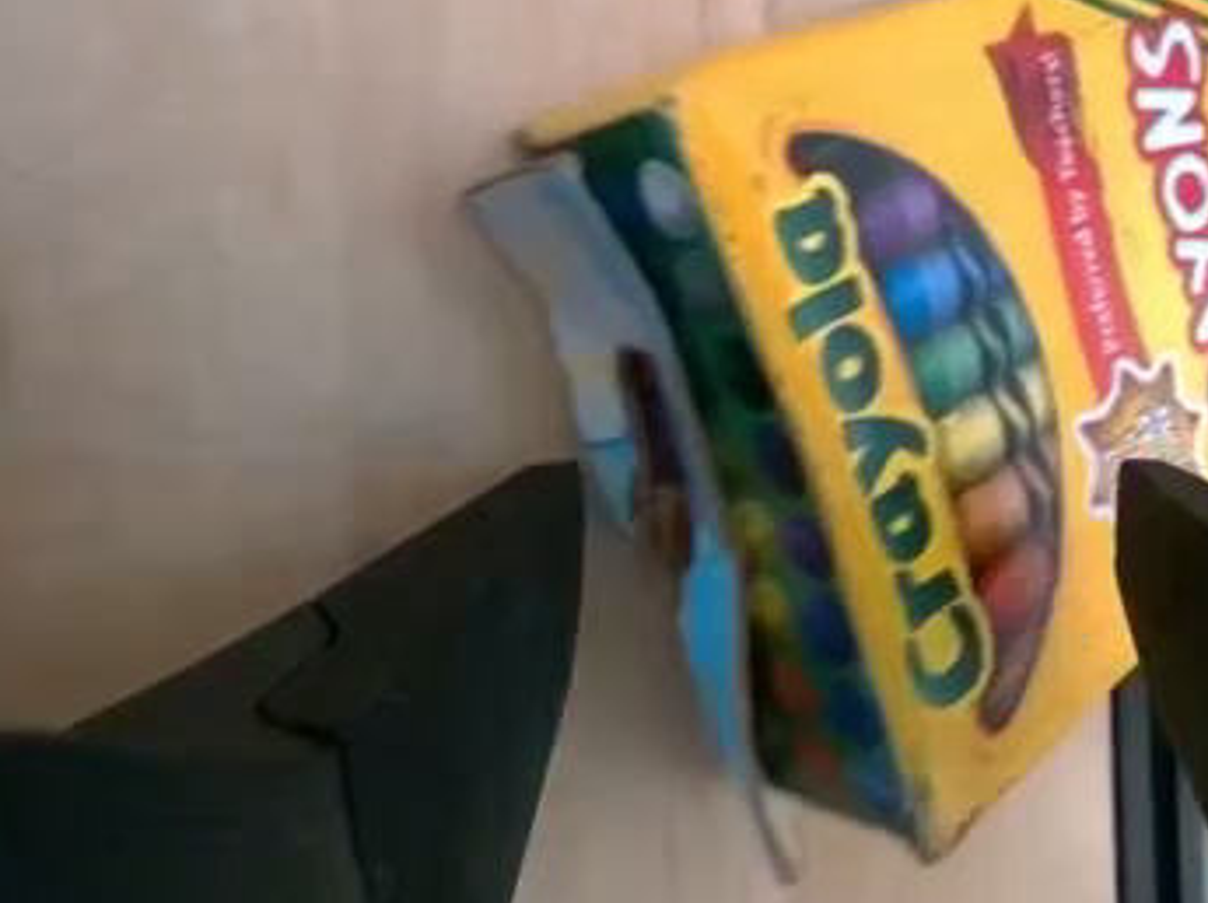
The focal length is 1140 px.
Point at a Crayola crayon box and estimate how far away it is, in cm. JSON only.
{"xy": [975, 365], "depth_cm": 10.6}
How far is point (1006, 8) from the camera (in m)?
0.111
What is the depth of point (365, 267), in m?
0.098
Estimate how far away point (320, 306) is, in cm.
9.6
